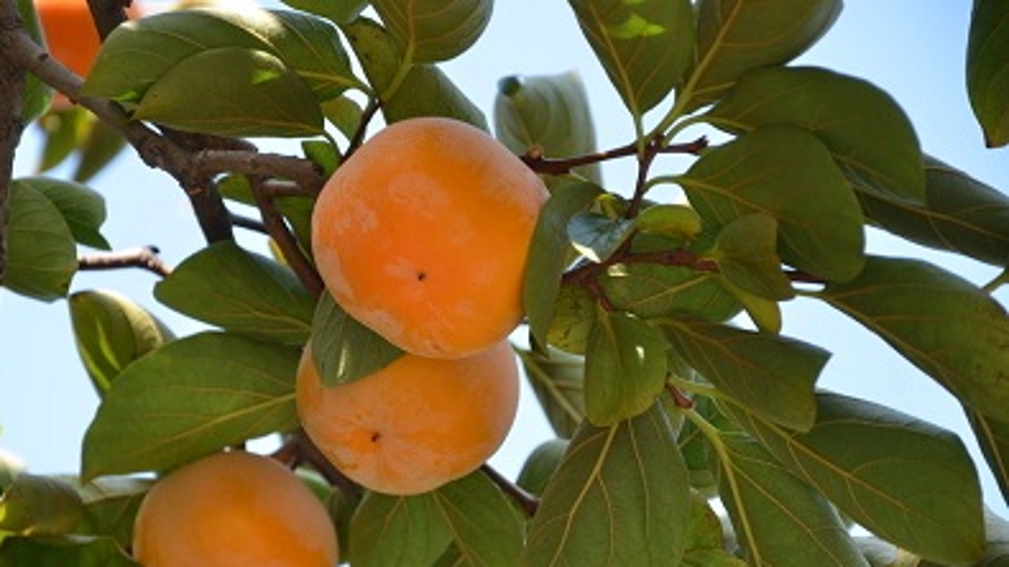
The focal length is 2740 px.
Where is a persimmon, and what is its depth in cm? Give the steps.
Pixel: (430, 236)
Edge pixels: (422, 118), (438, 356)
Size in the image = sqrt((438 - 422)^2 + (356 - 118)^2) = 239 px
Real size ≈ 7.2 cm
Depth = focal length * real size / size in the image = 2740 * 7.2 / 239 = 82.5 cm
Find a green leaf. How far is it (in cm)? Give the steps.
Pixel: (887, 473)
Edge pixels: (729, 412), (984, 535)
Size in the image = sqrt((984 - 729)^2 + (535 - 412)^2) = 283 px
Real size ≈ 9.0 cm
Depth = focal length * real size / size in the image = 2740 * 9.0 / 283 = 87.1 cm
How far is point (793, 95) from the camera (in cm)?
82.9
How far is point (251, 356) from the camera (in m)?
0.977
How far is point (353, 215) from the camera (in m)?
0.834
